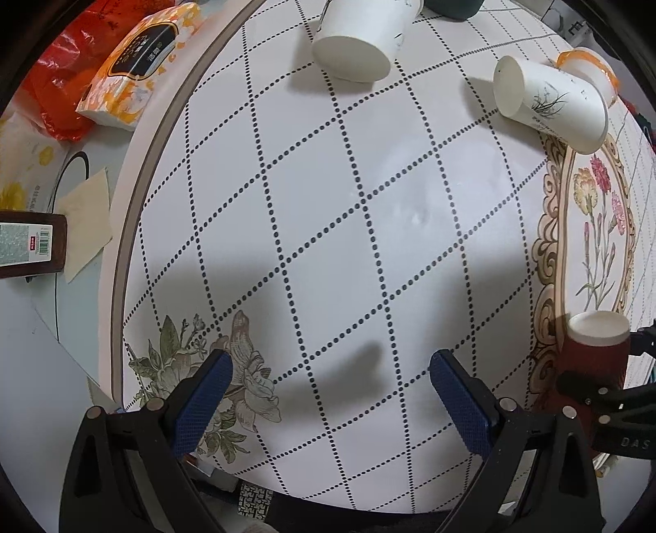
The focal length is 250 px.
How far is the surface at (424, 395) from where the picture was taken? around 14.7 centimetres
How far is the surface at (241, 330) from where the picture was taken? around 15.4 centimetres
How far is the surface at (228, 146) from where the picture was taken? around 14.2 centimetres
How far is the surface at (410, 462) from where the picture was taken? around 15.2 centimetres
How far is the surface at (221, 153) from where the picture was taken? around 14.2 centimetres
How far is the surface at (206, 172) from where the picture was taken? around 14.5 centimetres
